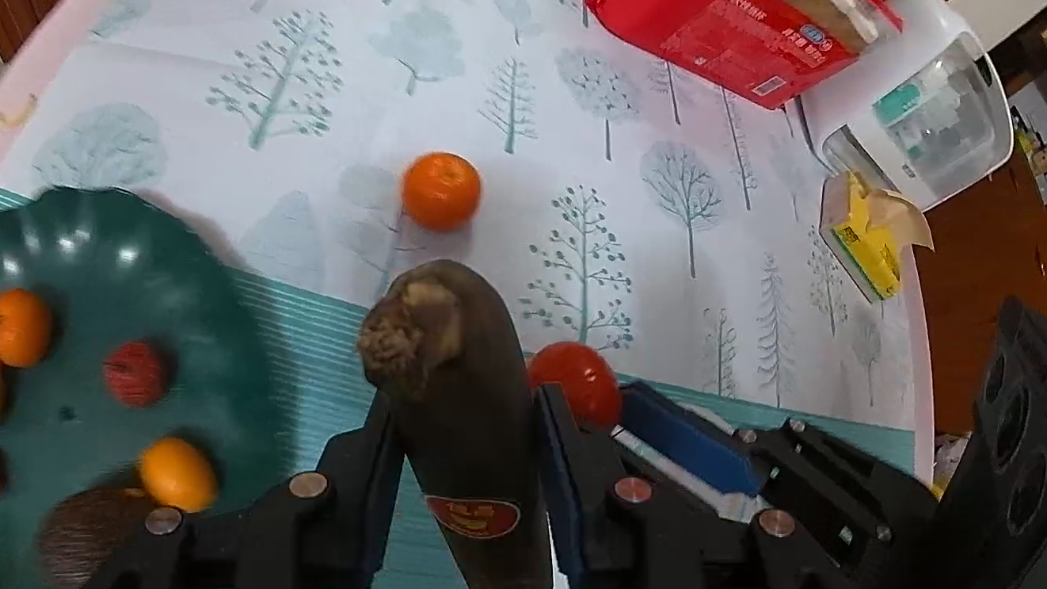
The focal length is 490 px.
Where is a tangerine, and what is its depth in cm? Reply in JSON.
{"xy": [441, 192], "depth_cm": 26.0}
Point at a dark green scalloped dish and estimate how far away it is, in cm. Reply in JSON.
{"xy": [119, 270], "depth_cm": 20.8}
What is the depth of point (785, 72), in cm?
40.9
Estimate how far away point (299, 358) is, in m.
0.240
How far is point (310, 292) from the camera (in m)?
0.252
